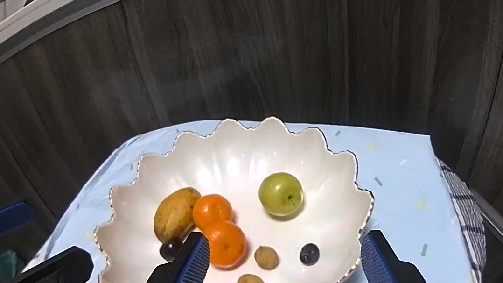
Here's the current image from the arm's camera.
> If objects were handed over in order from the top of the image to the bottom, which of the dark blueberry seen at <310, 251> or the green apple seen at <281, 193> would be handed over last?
The dark blueberry
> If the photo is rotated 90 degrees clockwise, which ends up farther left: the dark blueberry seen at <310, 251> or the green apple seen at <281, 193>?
The dark blueberry
